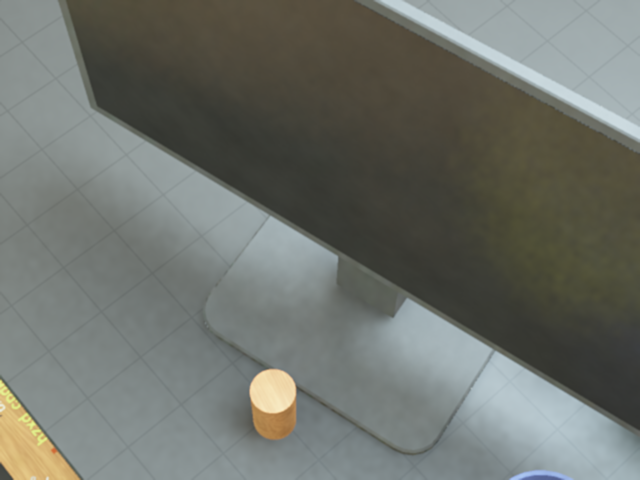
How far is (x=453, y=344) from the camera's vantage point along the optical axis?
93.4 cm

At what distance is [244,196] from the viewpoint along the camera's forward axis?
89.6cm

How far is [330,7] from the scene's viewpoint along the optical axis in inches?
24.35

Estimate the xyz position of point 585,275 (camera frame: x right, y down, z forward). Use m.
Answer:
(0.157, 0.021, 0.686)

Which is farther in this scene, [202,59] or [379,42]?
[202,59]

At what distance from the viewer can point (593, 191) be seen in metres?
0.61

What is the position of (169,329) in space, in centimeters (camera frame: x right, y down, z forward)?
(-12.3, 7.3, 94.7)

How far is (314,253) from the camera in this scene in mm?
967

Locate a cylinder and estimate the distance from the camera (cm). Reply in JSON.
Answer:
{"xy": [273, 404], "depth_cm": 84.9}

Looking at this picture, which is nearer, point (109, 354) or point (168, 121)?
point (168, 121)

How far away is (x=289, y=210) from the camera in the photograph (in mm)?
865

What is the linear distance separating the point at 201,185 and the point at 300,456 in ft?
0.83

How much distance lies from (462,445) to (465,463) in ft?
0.05

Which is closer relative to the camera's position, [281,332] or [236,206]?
[281,332]

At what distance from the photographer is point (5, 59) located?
41.72 inches

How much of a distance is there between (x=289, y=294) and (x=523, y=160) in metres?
0.36

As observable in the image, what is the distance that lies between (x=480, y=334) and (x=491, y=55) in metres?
0.31

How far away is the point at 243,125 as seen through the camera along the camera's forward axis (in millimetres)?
796
